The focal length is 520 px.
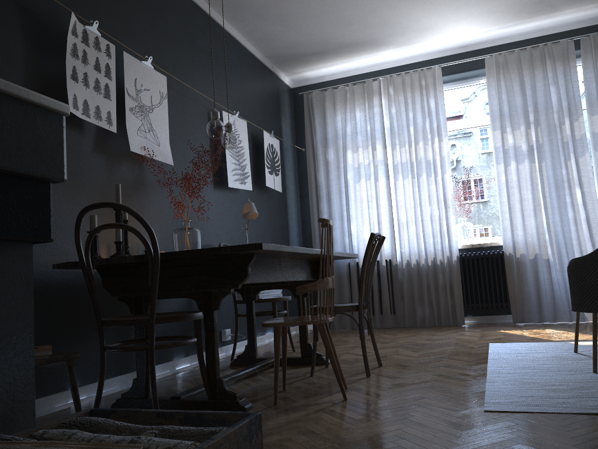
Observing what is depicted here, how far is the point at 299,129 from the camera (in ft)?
20.8

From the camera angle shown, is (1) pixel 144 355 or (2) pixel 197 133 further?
(2) pixel 197 133

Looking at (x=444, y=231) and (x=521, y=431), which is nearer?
(x=521, y=431)

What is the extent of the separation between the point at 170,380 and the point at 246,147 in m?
2.33

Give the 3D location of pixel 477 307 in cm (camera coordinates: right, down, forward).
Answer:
(185, 78, 536)

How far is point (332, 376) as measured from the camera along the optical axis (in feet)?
9.86

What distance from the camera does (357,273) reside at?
19.0 ft

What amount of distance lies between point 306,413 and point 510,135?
4.17m

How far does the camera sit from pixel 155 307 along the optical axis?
6.82 feet

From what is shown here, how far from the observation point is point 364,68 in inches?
238

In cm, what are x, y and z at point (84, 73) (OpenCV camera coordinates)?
(-120, -89, 290)

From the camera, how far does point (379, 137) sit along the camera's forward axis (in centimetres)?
582

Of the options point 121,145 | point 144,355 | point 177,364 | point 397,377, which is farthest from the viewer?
point 177,364

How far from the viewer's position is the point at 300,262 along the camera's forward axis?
324 centimetres

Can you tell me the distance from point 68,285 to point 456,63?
453cm

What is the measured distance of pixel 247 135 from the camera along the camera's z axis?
4.84 m

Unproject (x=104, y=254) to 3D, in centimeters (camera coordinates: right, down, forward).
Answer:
(-114, 12, 304)

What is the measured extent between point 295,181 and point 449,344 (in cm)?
293

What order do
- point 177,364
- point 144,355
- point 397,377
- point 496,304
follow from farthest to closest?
point 496,304, point 177,364, point 397,377, point 144,355

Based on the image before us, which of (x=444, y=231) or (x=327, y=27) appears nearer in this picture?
(x=327, y=27)

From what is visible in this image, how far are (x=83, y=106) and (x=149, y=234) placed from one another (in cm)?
125

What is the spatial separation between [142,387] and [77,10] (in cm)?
218

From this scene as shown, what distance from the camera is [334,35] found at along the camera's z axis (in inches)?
206
